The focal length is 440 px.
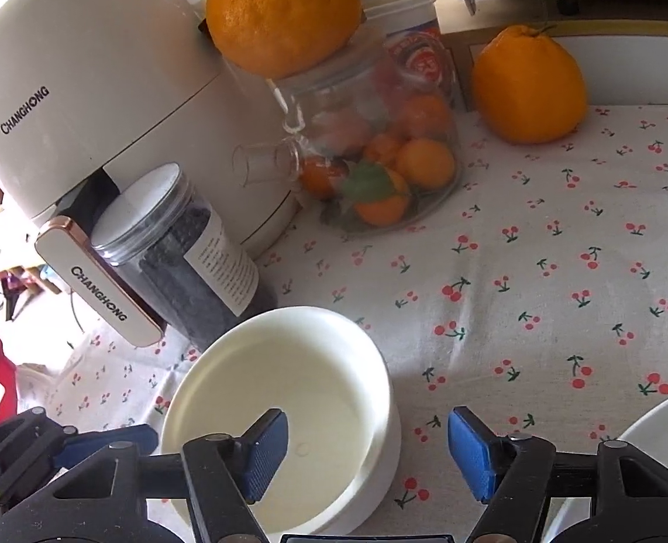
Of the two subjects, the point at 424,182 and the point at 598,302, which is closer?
the point at 598,302

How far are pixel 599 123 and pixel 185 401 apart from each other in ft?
1.232

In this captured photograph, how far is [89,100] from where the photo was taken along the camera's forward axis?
0.238 meters

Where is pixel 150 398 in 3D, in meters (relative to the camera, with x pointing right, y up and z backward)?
(-0.140, -0.092, -0.299)

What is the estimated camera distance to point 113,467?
0.253 ft

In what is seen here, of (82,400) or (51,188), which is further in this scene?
(82,400)

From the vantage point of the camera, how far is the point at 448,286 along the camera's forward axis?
25.5 centimetres

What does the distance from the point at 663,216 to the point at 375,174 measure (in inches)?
7.79

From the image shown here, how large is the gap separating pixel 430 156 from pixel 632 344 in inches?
7.25

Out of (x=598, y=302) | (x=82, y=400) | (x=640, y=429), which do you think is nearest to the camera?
(x=640, y=429)

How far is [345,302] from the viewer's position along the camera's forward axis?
0.282 metres

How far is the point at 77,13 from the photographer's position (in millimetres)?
208

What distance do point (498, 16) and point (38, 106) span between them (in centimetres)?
40.1

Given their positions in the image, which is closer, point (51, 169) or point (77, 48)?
point (77, 48)

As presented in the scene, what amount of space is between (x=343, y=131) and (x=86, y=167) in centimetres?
18.0

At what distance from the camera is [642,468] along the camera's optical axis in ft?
0.212

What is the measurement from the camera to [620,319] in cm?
19.6

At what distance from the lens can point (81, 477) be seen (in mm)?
68

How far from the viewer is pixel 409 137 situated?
0.299 m

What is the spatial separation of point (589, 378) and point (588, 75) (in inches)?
12.16

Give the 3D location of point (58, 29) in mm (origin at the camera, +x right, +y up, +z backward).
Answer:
(-176, 157, -205)

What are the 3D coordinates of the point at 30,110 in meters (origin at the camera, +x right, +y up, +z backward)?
(-0.204, 0.112, -0.226)

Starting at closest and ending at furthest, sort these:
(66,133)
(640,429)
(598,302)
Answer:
(640,429)
(598,302)
(66,133)
